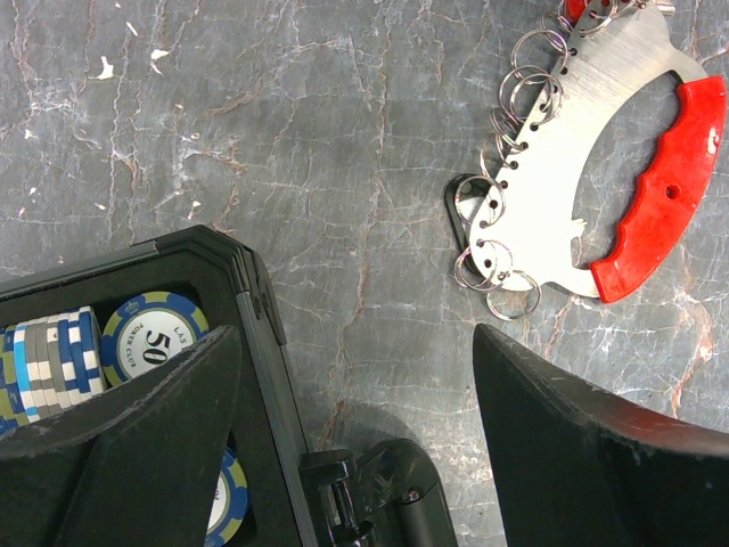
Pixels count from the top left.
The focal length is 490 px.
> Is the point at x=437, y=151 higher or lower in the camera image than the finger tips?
higher
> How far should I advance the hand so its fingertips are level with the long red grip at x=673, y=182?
9.2 centimeters
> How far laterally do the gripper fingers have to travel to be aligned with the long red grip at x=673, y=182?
right by 14.5 centimeters
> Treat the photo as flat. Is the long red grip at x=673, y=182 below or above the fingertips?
above
